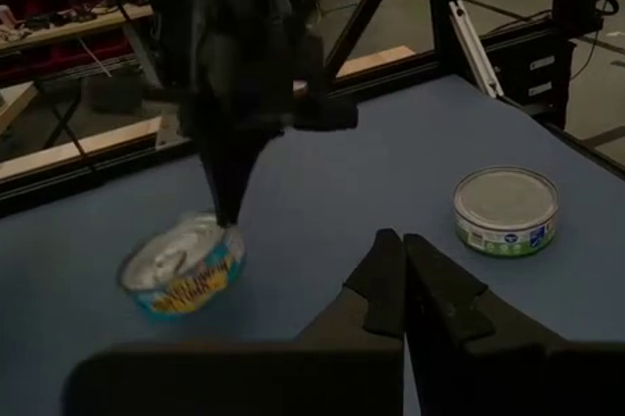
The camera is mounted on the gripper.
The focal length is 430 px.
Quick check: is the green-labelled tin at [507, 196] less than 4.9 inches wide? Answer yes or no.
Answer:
yes
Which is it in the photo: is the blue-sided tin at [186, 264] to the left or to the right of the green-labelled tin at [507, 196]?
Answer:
left
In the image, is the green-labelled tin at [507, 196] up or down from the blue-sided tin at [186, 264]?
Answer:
up
